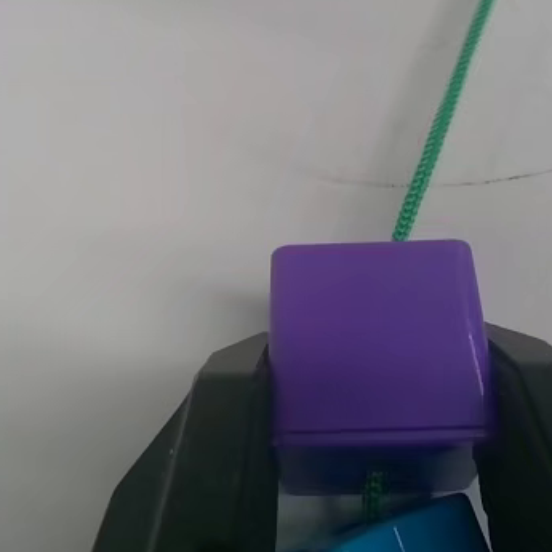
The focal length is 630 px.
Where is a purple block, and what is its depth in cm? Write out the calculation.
Position in the image: (378, 340)
Opposite edges: (375, 244), (384, 474)
Size in pixels = √((384 - 375)² + (474 - 244)²) = 230 px
True size ≈ 3.1 cm
Distance from the camera = focal length · true size / size in pixels = 630 · 3.1 / 230 = 8.5 cm
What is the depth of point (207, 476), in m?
0.063
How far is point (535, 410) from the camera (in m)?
0.068
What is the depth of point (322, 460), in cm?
8.1
